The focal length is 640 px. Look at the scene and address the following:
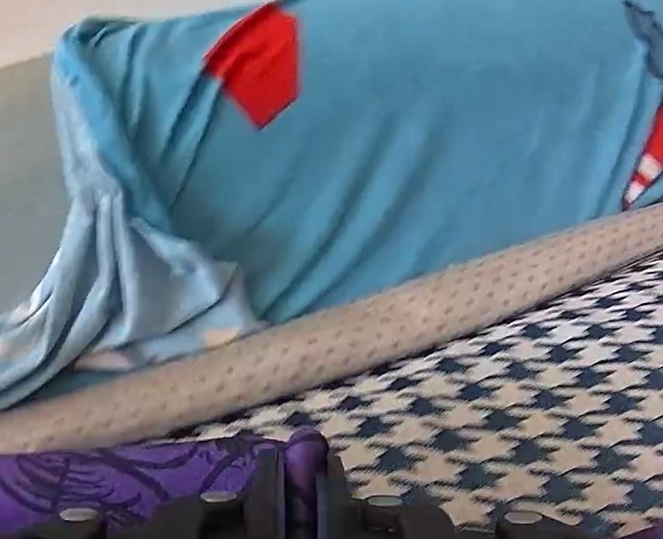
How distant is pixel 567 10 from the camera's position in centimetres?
37.0

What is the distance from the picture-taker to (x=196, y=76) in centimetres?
29.3

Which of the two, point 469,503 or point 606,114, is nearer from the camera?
point 469,503

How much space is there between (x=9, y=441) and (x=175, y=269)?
0.359 ft

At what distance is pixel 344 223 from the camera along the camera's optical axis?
12.90 inches

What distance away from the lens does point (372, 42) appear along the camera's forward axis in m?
0.327

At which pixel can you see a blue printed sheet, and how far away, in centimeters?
(419, 151), 33.8 centimeters

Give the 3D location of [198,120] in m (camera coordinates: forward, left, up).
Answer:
(0.297, 0.063, 0.071)

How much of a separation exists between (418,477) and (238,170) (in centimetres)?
16.6

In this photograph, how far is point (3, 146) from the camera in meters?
0.272

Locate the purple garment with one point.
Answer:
(307, 452)

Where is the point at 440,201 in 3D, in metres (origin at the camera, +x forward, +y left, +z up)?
(0.344, -0.059, 0.037)

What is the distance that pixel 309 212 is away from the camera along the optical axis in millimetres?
321

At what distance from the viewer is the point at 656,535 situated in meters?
0.185

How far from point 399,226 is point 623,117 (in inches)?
7.08

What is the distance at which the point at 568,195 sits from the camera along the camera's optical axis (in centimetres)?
37.2

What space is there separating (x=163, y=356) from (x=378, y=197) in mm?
135

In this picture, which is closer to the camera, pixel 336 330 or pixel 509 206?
pixel 336 330

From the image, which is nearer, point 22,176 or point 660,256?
point 22,176
